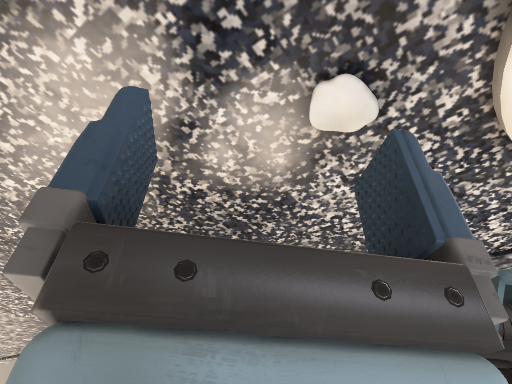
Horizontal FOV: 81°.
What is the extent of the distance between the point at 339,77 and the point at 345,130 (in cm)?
3.2

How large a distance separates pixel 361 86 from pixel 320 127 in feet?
0.086

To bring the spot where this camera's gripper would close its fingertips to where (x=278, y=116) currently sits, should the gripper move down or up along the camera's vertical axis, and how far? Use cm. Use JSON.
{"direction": "up", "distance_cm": 1.9}

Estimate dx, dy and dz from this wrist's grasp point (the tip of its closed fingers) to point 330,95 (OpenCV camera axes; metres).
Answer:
(0.029, -0.023, 0.006)

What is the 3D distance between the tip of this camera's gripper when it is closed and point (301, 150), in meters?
0.049

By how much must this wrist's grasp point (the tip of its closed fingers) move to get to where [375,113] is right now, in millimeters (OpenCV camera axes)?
(54, -18, 16)

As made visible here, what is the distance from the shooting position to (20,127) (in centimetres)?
16.7

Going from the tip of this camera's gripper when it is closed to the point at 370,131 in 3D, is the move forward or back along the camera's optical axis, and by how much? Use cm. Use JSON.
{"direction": "forward", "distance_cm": 3.2}

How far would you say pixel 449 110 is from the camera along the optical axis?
150 millimetres

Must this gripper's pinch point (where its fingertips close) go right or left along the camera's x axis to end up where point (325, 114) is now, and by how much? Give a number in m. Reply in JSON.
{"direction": "right", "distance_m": 0.029}

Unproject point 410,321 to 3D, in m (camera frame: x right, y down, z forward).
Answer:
(0.033, 0.027, 0.063)

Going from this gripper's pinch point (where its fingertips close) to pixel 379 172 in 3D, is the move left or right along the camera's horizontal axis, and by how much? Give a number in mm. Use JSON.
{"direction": "right", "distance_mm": 47}

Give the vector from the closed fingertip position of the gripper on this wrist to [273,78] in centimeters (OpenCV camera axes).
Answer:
(0.4, -3.2, 1.0)

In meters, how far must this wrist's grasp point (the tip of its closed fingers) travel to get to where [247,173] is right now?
0.062

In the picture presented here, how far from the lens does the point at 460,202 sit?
0.206m

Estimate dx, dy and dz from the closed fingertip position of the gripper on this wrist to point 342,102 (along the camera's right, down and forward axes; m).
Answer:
(0.035, -0.021, 0.008)

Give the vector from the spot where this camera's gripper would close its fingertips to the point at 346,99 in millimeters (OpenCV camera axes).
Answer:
(37, -22, 7)

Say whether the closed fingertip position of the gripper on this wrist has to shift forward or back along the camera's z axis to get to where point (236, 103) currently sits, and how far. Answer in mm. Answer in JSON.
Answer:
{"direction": "forward", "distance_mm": 21}

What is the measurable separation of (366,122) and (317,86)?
0.112 feet

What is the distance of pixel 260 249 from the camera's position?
6.8 cm
